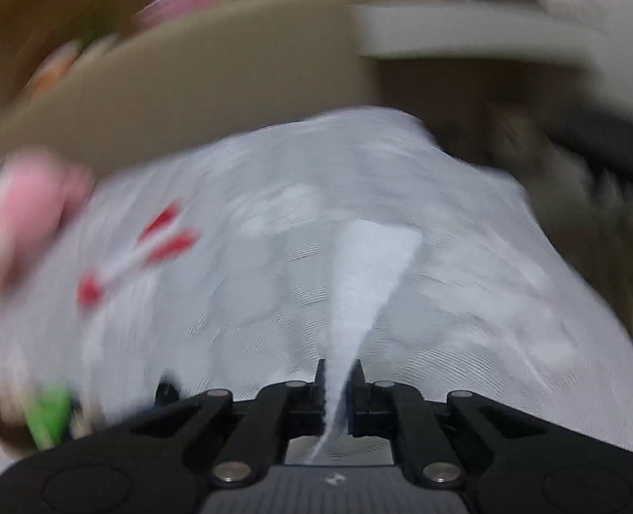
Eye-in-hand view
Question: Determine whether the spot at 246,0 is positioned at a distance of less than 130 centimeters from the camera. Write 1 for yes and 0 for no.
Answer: 1

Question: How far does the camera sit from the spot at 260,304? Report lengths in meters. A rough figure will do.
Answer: Maybe 0.33 meters.

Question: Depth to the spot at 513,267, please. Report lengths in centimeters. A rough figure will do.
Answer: It's 29 centimeters away.

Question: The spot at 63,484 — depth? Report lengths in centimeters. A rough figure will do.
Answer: About 4 centimeters.

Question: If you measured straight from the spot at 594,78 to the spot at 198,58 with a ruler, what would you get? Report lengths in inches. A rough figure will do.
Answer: approx 51 inches

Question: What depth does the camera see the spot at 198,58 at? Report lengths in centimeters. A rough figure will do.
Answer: I'd say 72 centimeters.

